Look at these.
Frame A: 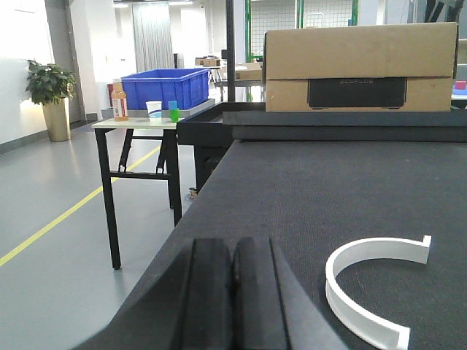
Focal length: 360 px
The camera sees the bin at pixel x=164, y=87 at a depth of 169 centimetres.
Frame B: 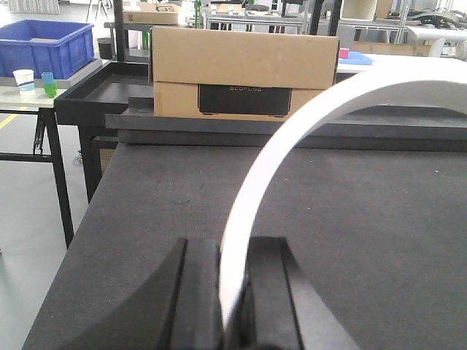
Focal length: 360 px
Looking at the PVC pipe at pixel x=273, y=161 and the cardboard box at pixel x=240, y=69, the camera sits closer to the PVC pipe.
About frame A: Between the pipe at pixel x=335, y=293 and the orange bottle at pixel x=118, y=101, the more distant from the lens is the orange bottle.
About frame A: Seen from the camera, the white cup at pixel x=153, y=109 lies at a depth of 163 centimetres.
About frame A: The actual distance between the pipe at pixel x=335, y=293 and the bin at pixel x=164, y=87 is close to 148 centimetres.
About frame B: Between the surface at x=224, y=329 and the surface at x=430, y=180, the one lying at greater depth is the surface at x=430, y=180.
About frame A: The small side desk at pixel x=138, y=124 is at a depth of 161 centimetres.
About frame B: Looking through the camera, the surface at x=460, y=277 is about 59 centimetres away.
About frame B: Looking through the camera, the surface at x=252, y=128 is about 97 centimetres away.
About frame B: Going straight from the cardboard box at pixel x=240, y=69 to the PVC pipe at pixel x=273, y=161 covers 85 centimetres.
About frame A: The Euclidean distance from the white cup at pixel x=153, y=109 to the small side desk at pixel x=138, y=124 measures 10 centimetres.
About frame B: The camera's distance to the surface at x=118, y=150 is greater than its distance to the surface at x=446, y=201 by 15 centimetres.
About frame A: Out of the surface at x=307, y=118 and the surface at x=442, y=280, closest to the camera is the surface at x=442, y=280.
